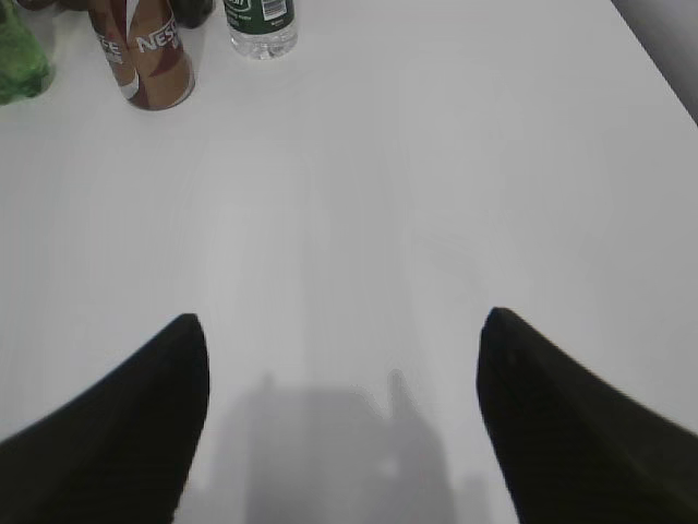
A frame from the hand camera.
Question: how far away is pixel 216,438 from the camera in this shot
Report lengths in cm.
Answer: 28.2 cm or so.

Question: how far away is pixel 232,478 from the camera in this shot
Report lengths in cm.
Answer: About 27.1 cm from the camera.

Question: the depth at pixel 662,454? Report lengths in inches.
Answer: It's 2.7 in away.

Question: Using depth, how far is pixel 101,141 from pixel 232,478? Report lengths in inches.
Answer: I get 10.5 in.

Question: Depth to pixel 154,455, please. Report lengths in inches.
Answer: Roughly 3.6 in.

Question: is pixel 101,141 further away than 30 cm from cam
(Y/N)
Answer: Y

